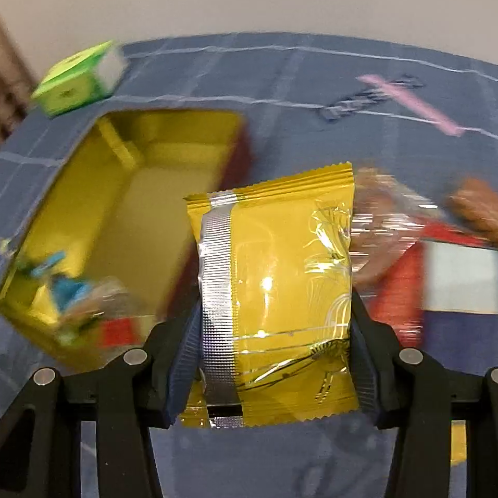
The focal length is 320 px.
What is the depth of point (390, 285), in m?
0.20
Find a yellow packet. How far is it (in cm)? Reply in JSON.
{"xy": [275, 273], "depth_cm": 10.7}
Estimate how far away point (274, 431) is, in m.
0.17
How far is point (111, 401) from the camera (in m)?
0.06
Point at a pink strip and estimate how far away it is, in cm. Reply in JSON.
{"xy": [397, 92], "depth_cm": 32.3}
